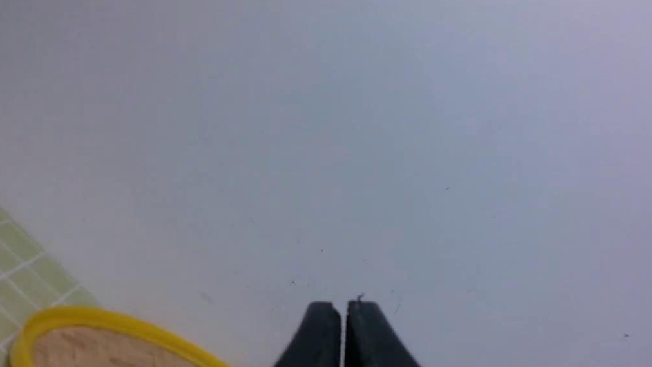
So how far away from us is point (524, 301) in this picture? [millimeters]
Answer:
629 mm
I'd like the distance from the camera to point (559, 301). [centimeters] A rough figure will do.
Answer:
63 cm
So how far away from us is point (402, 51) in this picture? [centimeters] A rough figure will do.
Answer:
60 cm
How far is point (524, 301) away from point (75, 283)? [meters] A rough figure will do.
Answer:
0.48 m
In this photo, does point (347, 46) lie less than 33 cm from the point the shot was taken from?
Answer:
No
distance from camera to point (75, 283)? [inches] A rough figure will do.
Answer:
25 in
